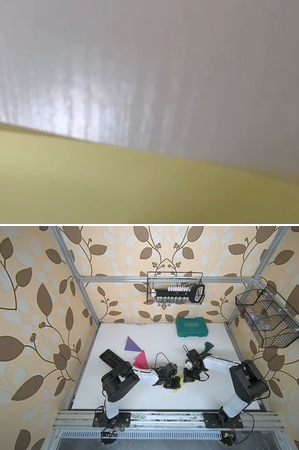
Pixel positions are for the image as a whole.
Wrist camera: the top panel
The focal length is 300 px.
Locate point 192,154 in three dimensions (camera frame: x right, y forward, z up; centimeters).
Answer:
(0.7, 5.6, -0.7)

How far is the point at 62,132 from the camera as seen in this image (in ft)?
0.19

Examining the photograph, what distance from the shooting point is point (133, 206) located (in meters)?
0.06

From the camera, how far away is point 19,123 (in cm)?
5.7

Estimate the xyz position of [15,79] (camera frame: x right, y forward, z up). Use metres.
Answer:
(-0.025, 0.053, 0.006)

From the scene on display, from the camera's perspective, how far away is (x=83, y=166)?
0.198ft

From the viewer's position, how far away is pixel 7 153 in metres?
0.06

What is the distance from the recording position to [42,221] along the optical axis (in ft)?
0.23

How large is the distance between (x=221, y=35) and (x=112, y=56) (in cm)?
1.5

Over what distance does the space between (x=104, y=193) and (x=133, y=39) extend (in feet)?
0.10

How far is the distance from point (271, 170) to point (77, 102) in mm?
34

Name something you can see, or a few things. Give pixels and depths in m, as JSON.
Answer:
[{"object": "white table", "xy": [92, 5], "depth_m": 0.047}, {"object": "pale-yellow square paper", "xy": [138, 223], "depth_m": 0.065}]

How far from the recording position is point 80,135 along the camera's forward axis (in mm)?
57

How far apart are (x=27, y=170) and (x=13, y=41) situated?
27mm

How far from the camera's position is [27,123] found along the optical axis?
0.186 ft
